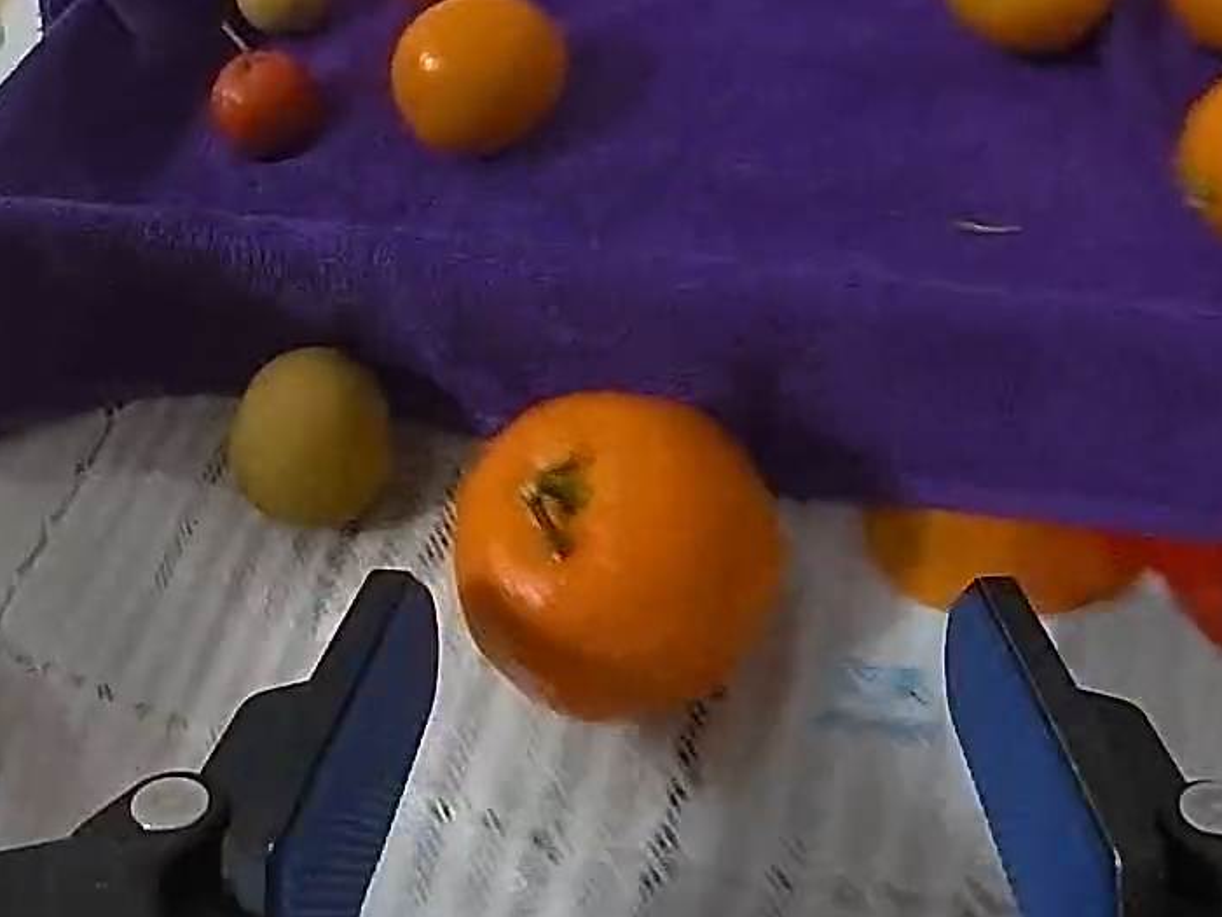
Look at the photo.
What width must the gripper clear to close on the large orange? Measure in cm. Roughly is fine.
4
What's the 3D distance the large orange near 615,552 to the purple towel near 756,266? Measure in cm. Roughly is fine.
4
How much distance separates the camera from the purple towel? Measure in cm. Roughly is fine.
14
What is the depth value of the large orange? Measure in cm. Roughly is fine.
12
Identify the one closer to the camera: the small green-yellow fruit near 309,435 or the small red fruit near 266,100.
small green-yellow fruit
